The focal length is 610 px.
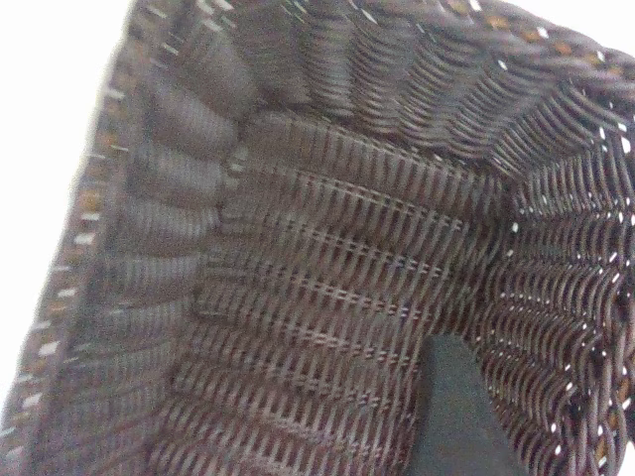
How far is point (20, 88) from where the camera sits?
32.9cm

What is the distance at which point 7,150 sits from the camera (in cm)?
32.8

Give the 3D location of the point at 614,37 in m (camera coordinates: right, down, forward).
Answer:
(0.161, -0.116, 0.340)

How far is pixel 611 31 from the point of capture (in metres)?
0.341

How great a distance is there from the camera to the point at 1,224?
32.7cm

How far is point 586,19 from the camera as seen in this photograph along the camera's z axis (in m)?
0.342

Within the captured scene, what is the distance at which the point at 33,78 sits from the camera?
0.328 metres

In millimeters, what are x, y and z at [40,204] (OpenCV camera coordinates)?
(-152, -22, 327)

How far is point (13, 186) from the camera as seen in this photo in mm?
328

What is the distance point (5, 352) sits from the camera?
1.083 ft

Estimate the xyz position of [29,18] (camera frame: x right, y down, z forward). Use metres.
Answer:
(-0.158, -0.121, 0.328)

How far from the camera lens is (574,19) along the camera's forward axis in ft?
1.125
